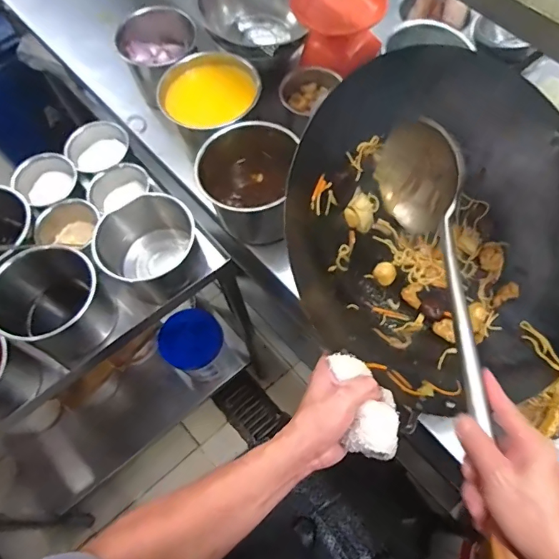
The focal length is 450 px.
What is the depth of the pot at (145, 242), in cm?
84.3
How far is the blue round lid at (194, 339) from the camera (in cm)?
121.0
